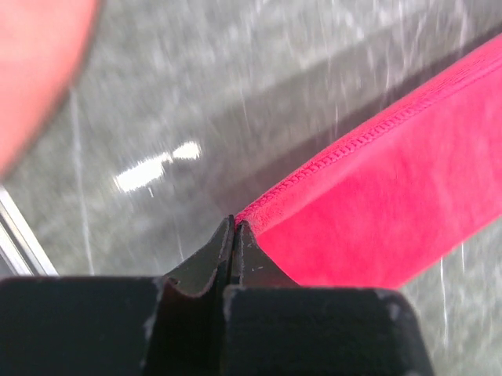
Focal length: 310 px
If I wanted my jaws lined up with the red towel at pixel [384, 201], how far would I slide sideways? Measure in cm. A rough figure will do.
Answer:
Right 13cm.
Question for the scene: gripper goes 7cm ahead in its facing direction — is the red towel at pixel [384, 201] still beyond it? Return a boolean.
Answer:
True
